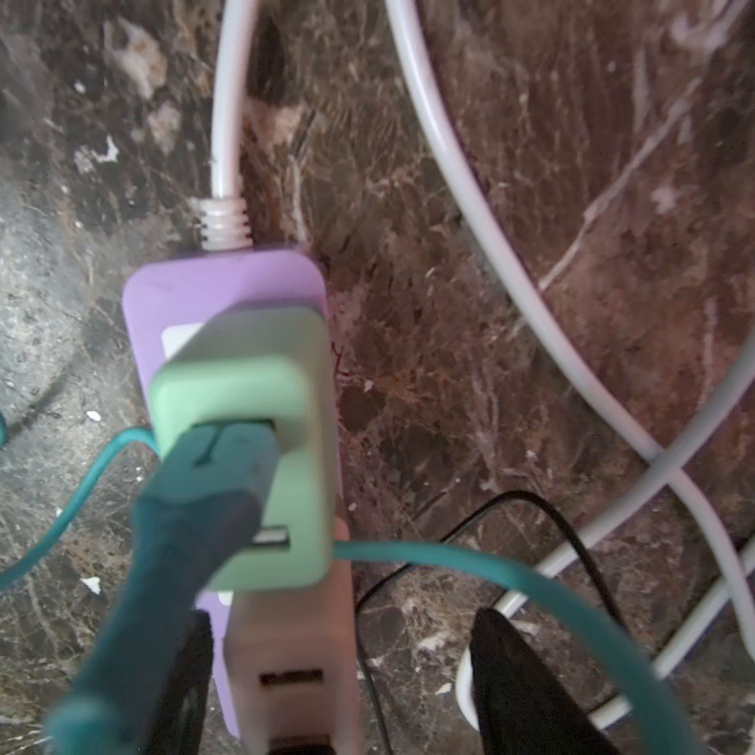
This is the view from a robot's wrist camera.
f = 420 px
Q: Which way and how far, horizontally and vertically, to line the fingers up with the purple plastic power strip?
A: 3.9 centimetres to the left / 6.2 centimetres up
Q: Looking at the image, is the green adapter situated on the gripper's left or right?
A: left
Q: In the wrist camera, up or down from the end effector centerline, how far is the green adapter?
A: 6.3 centimetres up
